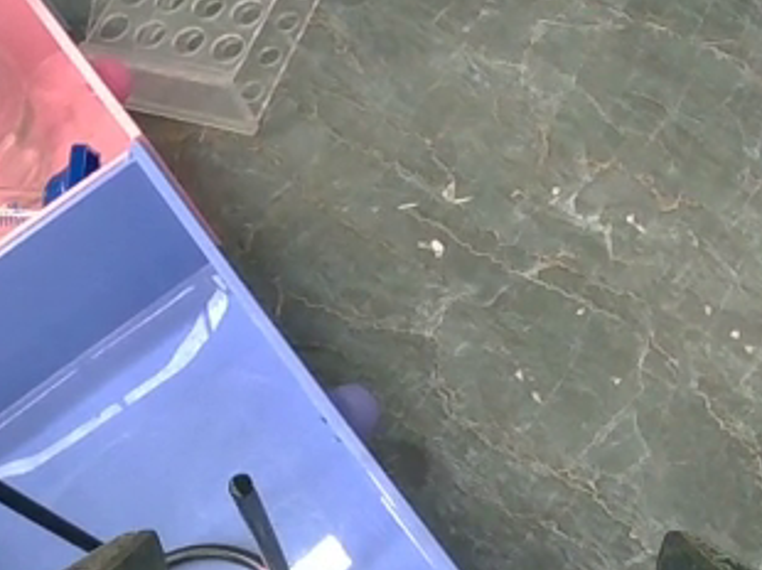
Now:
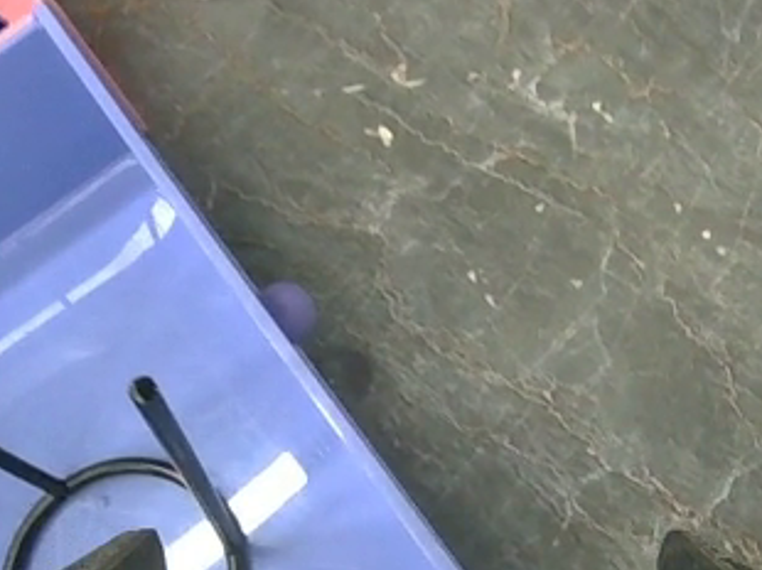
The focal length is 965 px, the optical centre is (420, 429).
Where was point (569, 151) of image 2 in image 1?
[605, 259]
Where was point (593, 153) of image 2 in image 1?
[628, 261]
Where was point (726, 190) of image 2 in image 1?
[752, 293]
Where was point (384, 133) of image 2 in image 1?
[436, 246]
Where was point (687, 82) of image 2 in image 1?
[712, 195]
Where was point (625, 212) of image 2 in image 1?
[659, 315]
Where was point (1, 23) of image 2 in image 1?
[96, 156]
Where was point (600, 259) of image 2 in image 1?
[637, 358]
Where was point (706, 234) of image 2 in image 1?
[735, 334]
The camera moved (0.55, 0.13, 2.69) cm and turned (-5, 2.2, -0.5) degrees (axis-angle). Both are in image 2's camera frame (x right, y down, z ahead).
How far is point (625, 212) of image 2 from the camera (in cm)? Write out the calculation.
Same point in image 1: (659, 315)
Lens distortion: small
Without the rotation = (659, 315) rotated by (5, -2.2, 0.5) degrees = (624, 232)
Parallax in y = 232 - 212 = 20 px
Pixels from centre = 232 - 429 = -197 px
Depth = (focal length × move down - pixels from centre × move ahead) / parallax = (965 × 0.13 - (-197) × 2.69) / 20 = (125.45 - (-529.93)) / 20 = 655.38 / 20 = 32.8 cm
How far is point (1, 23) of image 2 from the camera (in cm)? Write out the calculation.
Same point in image 1: (96, 156)
Lens distortion: small
Without the rotation = (96, 156) rotated by (5, -2.2, 0.5) degrees = (47, 55)
Parallax in x = 47 - 1 = 46 px
Pixels from centre = 47 - 420 = -373 px
Depth = (focal length × move right - pixels from centre × move ahead) / parallax = (965 × 0.55 - (-373) × 2.69) / 46 = (530.75 - (-1003.37)) / 46 = 1534.12 / 46 = 33.4 cm
